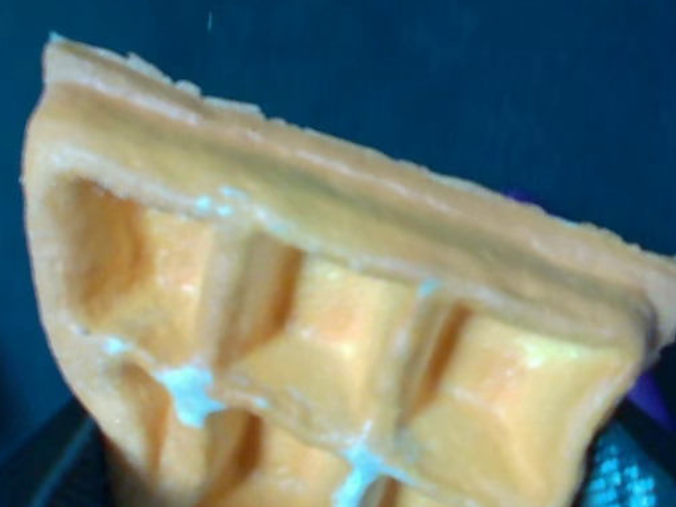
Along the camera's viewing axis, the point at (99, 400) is 8.7 cm out.
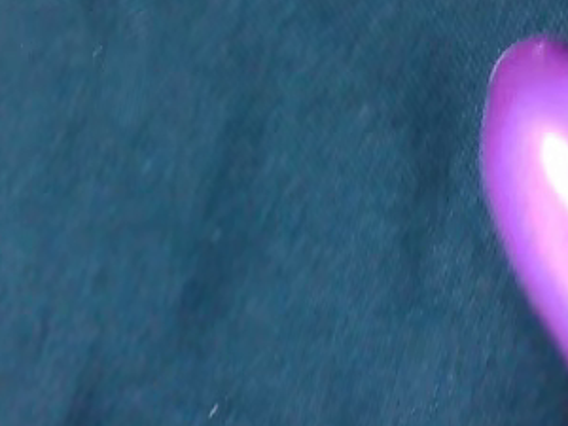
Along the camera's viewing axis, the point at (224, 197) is 31.9 cm out.
